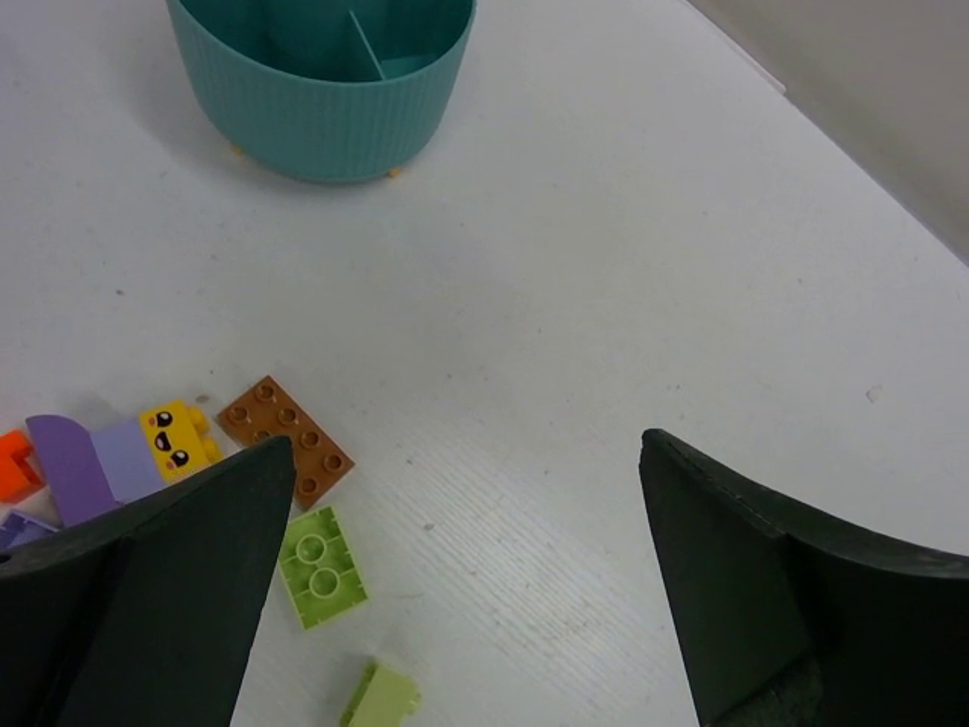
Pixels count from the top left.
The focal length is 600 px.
The camera is separated from the lime plate at (321, 568) by 27 centimetres.
The camera's distance to the brown plate at (315, 462) comes out to 29 centimetres.
Measured across, the lime plate at (321, 568) comes to 3 centimetres.
The distance between the lens and the yellow face brick at (177, 432) is 26 centimetres.
